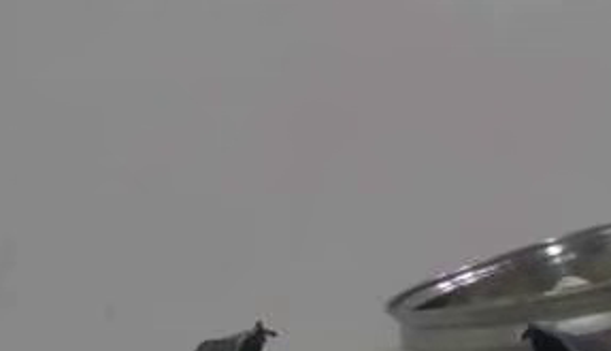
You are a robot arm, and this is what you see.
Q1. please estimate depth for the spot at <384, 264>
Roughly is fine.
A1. 65 centimetres.

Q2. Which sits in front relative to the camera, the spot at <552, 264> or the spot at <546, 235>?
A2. The spot at <552, 264>.

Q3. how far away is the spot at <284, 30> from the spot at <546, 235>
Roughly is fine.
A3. 33 centimetres.

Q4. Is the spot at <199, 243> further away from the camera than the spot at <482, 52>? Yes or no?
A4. No.

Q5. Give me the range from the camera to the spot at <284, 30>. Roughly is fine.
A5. 66 centimetres.

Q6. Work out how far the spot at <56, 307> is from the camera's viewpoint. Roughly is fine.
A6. 58 centimetres.

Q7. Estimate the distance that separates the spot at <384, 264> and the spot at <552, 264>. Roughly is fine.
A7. 20 centimetres.

